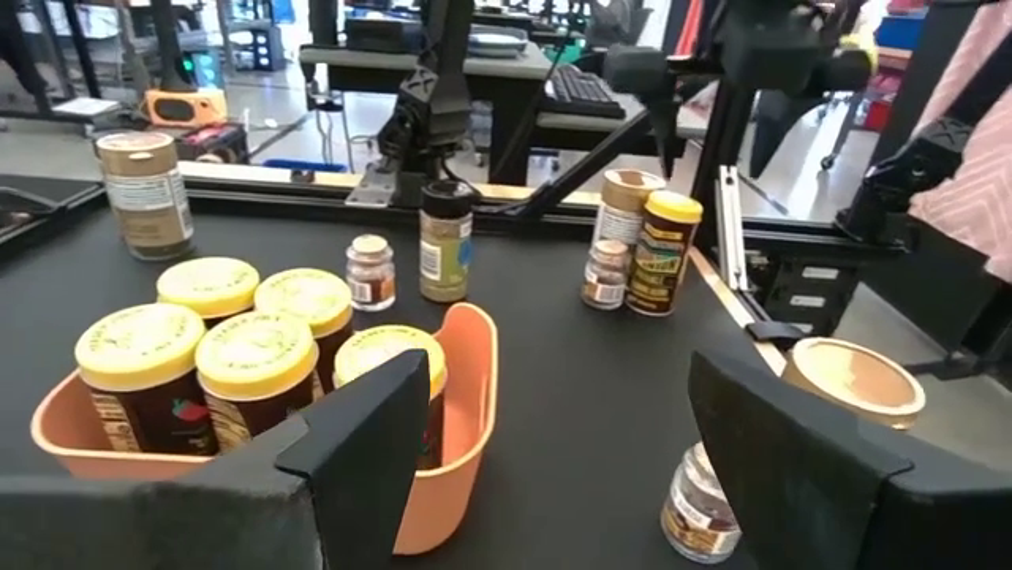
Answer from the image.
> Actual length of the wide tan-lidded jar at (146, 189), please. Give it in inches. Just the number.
4.7
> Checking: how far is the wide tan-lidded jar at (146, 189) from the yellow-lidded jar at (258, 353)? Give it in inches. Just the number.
14.0
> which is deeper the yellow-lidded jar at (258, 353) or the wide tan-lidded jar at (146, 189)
wide tan-lidded jar
